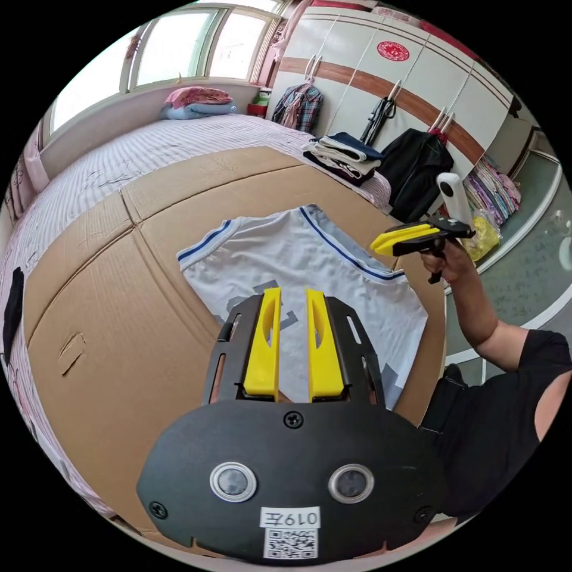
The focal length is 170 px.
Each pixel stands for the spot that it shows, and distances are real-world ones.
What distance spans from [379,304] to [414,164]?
7.355ft

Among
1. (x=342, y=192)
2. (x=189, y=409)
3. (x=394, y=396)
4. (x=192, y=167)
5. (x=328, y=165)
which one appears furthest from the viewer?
(x=328, y=165)

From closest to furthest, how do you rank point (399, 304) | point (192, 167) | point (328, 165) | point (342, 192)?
1. point (399, 304)
2. point (192, 167)
3. point (342, 192)
4. point (328, 165)

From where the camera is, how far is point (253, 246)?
380 mm

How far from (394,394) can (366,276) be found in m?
0.312

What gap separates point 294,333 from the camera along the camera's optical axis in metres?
0.322

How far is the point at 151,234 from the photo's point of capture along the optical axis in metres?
0.344

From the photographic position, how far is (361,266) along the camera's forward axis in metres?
0.433

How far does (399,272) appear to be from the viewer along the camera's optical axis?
427 millimetres

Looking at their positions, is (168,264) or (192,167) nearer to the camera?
(168,264)

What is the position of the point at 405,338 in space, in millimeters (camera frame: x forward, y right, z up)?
(385, 322, -136)

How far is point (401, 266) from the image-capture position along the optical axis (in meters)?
0.542

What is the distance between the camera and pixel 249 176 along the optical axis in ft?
1.917

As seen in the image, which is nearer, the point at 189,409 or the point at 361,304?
the point at 189,409

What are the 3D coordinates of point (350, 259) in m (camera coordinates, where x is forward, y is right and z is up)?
(0.435, 0.167, 0.081)

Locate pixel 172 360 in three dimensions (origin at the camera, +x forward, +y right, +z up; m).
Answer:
(0.245, -0.211, -0.129)

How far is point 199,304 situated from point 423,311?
62.2 cm

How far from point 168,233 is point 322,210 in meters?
0.487

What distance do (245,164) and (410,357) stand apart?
0.957 metres

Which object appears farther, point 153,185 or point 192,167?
point 192,167

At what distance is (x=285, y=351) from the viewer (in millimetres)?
301

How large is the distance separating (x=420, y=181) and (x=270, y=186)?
6.962 feet

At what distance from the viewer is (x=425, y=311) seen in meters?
0.432
